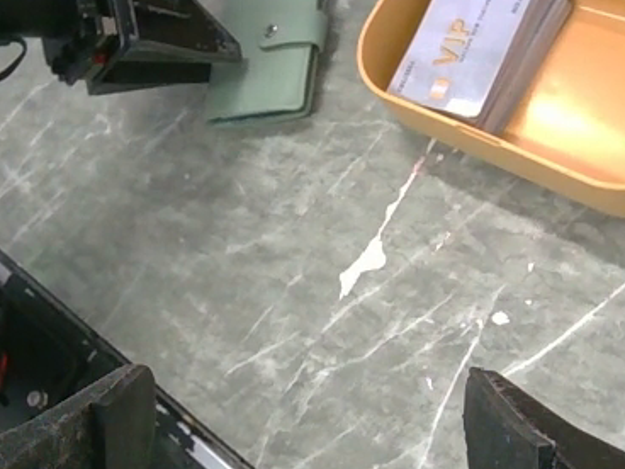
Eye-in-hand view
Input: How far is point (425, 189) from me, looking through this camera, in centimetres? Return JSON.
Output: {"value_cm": 39.6}
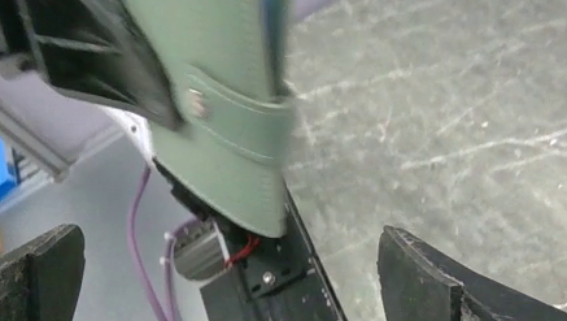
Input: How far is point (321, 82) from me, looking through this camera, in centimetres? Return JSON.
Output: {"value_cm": 71.4}
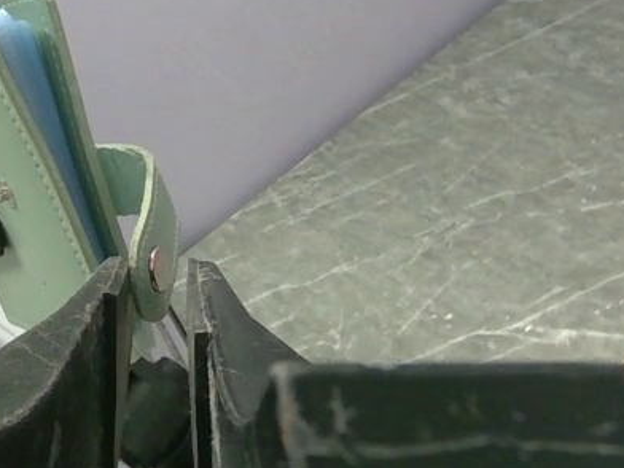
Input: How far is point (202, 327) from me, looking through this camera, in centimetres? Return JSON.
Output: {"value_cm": 10.5}
